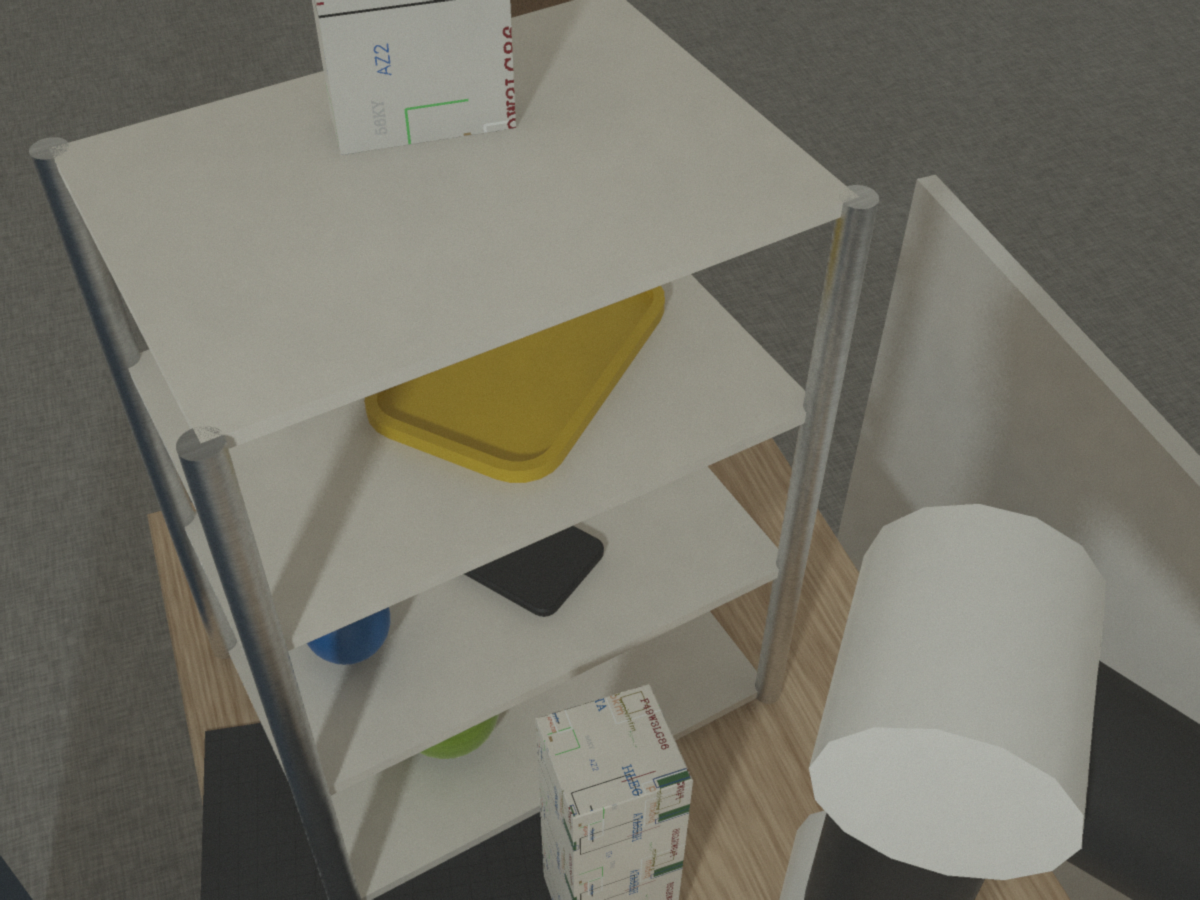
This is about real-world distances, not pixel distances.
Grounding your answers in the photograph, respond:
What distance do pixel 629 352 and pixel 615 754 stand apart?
24.3cm

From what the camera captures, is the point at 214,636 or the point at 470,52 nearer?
the point at 470,52

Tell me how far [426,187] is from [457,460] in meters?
0.161

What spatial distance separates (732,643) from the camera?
3.437ft

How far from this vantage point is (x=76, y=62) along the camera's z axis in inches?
116.15

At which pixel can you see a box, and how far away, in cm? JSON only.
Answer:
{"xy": [612, 800], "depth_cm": 73.2}

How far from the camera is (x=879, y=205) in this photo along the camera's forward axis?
102.72 inches

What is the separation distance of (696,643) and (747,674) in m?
0.048

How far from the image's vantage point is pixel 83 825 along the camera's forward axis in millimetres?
1693

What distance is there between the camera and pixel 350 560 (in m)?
0.711

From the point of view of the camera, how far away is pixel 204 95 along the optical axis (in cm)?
286.2

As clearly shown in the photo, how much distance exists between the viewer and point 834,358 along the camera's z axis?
0.751 meters

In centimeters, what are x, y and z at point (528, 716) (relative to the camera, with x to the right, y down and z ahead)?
(-5.5, 20.4, 100.1)

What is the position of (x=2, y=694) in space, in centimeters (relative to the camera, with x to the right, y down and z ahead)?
(-83.4, 34.1, 182.6)

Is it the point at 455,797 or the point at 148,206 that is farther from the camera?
the point at 455,797

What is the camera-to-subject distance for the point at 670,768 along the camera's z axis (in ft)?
2.448
